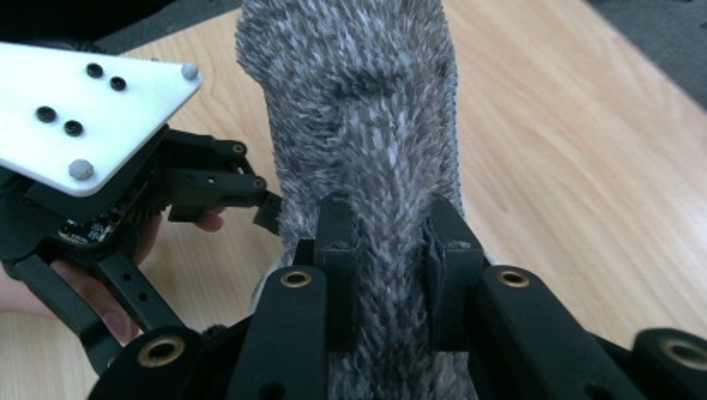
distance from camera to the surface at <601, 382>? 4.8 centimetres.
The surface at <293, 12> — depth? 8.8 centimetres.
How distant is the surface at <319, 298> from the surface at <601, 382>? 4.2 centimetres.
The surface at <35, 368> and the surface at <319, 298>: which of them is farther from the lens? The surface at <35, 368>.
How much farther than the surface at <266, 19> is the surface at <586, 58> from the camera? 23.4 centimetres.
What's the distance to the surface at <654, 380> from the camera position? 5.4 centimetres.
